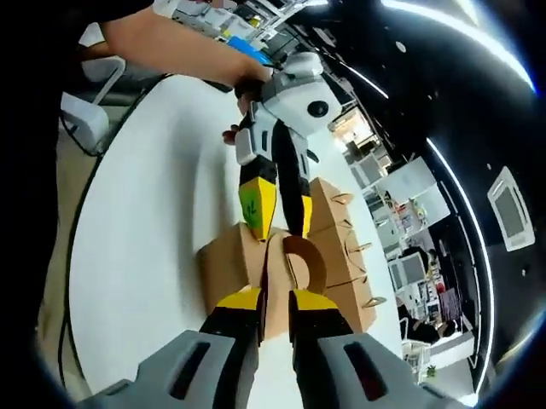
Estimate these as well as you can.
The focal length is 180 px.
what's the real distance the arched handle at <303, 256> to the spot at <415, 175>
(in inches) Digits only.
203.1
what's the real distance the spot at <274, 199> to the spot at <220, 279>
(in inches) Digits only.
3.3
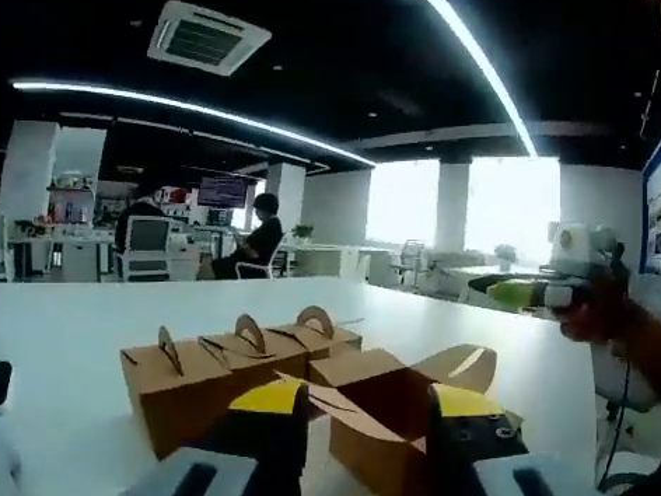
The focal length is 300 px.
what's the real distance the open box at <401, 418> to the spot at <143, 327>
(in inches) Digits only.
20.2
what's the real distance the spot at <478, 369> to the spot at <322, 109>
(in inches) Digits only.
154.8
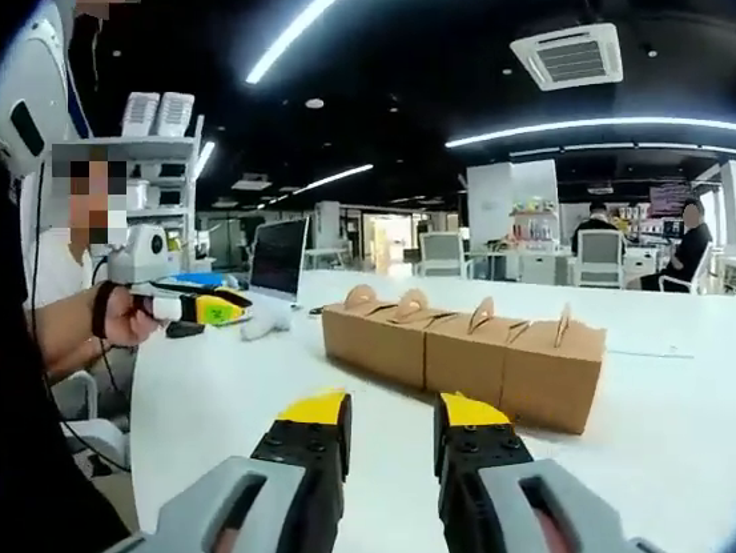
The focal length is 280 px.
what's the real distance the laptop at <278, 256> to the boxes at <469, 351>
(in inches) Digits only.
28.1
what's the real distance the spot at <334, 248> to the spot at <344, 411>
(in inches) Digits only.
206.8
